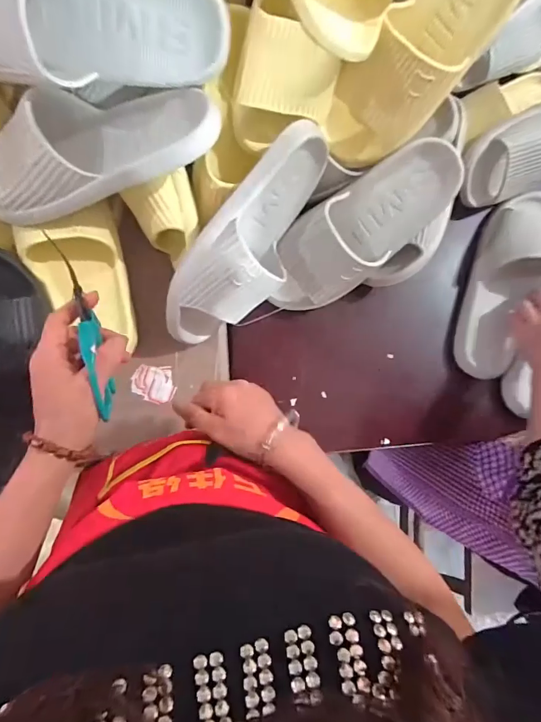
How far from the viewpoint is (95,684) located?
15.2cm

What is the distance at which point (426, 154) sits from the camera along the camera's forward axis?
18.59 inches

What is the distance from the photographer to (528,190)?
1.863 ft

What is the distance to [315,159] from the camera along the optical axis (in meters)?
0.445

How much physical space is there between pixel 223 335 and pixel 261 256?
0.117 metres

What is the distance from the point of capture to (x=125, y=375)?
1.683 ft

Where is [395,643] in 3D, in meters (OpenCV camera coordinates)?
(0.051, 0.116, 0.167)

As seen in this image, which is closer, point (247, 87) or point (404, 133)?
point (247, 87)

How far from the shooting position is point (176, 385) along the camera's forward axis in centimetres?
52.7

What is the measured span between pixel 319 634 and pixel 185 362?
402mm

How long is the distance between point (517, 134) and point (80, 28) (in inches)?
19.80

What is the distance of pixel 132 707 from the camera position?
0.487 feet

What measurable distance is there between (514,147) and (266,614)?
590 mm

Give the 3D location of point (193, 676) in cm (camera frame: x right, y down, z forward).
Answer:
(-3.0, 12.2, 15.8)

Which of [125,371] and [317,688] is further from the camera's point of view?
[125,371]

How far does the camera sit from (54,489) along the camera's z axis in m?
0.324

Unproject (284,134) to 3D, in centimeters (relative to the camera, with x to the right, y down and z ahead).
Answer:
(1.4, -22.3, 40.3)

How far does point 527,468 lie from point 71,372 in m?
0.452

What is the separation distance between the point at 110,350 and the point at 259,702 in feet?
0.859

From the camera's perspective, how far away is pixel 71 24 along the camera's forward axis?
0.364 meters

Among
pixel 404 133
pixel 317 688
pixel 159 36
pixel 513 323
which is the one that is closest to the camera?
pixel 317 688

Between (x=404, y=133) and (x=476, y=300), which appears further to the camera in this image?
(x=476, y=300)

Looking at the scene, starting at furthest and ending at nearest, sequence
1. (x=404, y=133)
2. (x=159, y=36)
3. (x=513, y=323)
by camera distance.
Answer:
(x=513, y=323), (x=404, y=133), (x=159, y=36)
